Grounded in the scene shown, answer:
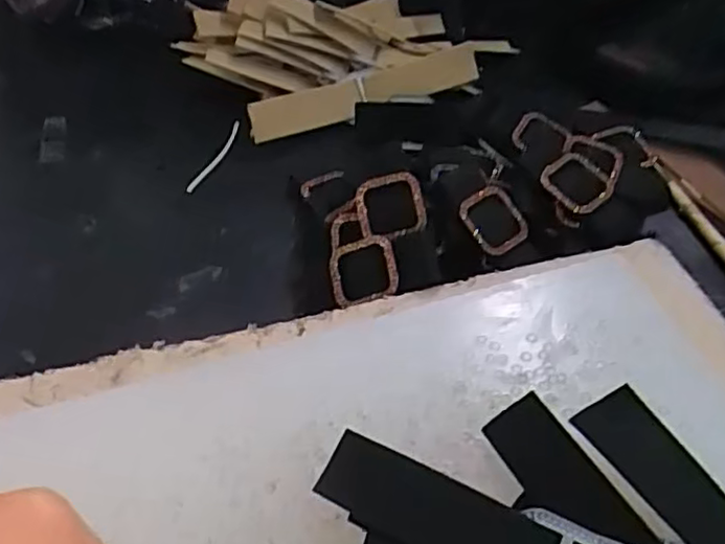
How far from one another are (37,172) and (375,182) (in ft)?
0.672

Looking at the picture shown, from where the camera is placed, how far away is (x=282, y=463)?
0.206 meters

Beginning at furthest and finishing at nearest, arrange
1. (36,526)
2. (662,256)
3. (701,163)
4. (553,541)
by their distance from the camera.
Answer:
(701,163) > (662,256) > (553,541) > (36,526)

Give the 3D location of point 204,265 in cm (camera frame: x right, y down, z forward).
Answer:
(-7.2, -0.3, 32.2)

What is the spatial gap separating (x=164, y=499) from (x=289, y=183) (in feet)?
0.635

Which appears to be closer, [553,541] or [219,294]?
[553,541]

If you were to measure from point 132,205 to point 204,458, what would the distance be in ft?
0.636

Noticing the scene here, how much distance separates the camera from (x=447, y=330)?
0.242 m

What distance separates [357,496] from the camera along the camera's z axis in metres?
0.183

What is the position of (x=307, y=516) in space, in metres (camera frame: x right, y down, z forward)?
(-0.015, 0.068, 0.195)

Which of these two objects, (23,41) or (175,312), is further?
(23,41)

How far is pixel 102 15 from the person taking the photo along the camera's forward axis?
475 mm

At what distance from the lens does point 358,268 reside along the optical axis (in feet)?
0.953

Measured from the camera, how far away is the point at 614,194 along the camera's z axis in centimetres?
31.9

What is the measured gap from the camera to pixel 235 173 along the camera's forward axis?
0.368 meters

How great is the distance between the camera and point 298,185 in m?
0.353

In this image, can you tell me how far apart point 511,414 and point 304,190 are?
6.78 inches

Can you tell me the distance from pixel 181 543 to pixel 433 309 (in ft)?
0.378

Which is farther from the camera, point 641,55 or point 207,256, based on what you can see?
point 641,55

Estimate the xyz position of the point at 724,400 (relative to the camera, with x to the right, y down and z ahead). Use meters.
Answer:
(0.118, 0.042, 0.230)

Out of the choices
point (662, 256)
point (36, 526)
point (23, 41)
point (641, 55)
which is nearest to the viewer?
point (36, 526)

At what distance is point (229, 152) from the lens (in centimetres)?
38.0

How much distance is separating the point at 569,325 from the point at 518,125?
15.2 centimetres
